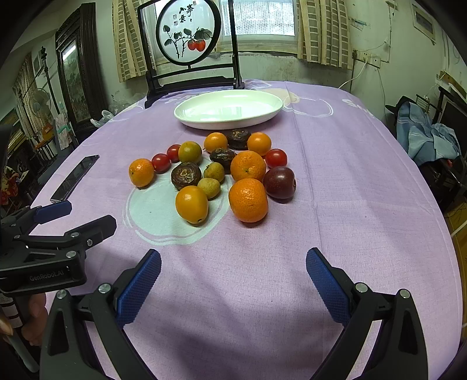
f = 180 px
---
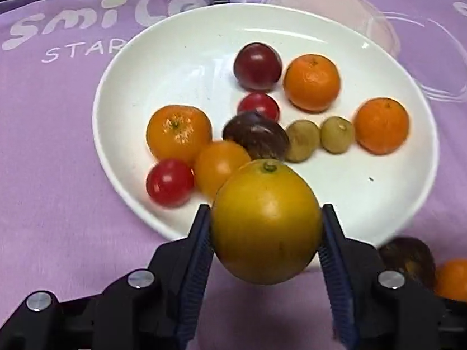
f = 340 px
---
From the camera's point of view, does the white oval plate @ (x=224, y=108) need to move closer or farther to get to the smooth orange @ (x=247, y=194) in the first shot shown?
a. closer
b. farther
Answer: a
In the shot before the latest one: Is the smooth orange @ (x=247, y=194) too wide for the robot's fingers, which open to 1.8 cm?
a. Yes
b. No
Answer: a
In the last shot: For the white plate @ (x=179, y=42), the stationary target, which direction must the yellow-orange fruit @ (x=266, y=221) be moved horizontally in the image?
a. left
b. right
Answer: a
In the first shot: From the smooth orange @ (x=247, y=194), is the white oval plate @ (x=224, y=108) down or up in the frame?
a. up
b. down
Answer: a
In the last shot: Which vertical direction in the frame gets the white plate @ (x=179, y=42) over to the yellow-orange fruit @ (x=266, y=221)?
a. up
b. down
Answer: b
